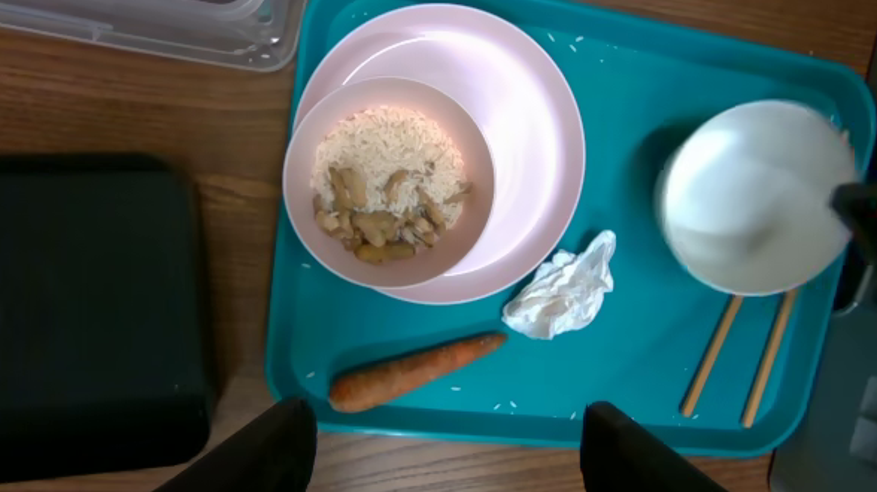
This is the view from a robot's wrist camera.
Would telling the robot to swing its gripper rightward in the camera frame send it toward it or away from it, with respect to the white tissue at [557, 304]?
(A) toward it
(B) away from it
A
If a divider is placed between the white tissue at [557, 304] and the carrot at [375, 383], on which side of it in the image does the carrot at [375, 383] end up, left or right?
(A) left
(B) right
A
